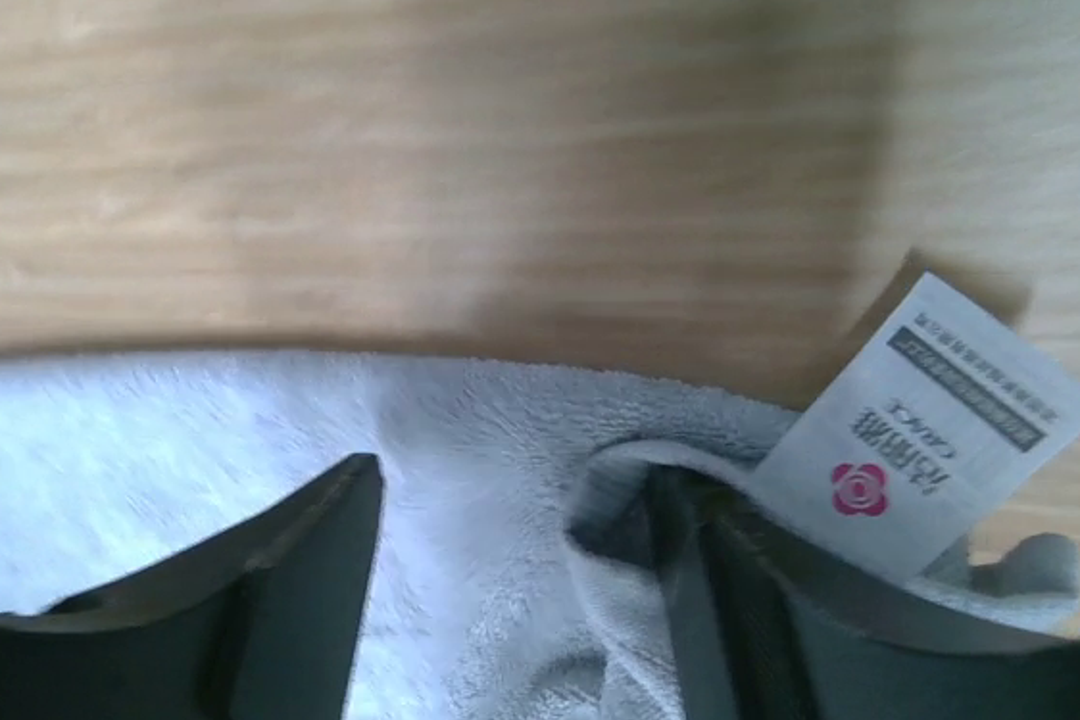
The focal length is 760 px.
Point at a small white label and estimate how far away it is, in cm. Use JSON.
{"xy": [950, 409], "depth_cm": 12.3}
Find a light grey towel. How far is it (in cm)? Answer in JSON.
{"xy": [514, 713], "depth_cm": 20.3}
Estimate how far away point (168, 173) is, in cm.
15.5
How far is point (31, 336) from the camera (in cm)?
19.6
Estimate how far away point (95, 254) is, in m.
0.17
